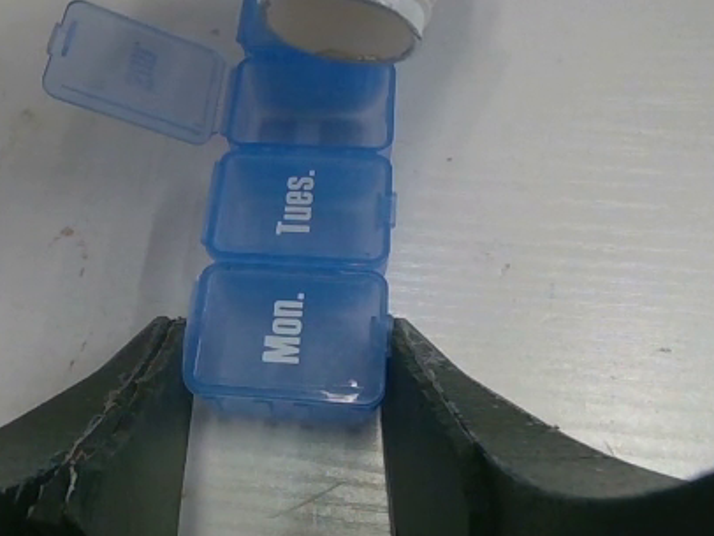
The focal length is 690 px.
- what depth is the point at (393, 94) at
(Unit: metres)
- Around 0.17 metres
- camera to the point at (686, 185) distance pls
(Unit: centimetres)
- Around 18 centimetres
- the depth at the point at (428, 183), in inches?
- Around 7 inches
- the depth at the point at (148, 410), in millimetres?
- Around 99 millimetres
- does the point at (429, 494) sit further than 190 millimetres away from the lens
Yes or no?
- No
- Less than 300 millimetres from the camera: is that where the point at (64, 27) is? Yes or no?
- Yes
